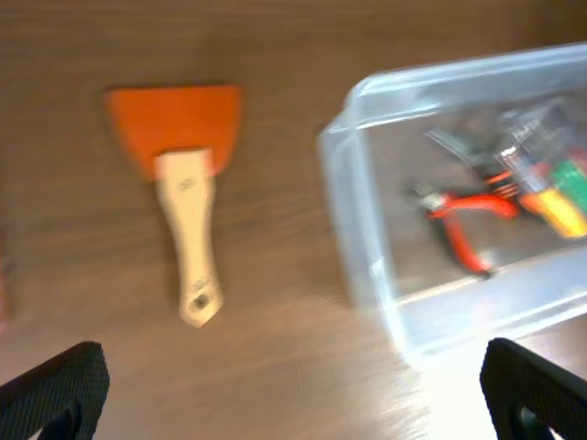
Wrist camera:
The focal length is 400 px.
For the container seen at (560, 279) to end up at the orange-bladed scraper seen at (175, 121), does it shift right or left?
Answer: left
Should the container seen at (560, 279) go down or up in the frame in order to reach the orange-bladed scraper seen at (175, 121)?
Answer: up
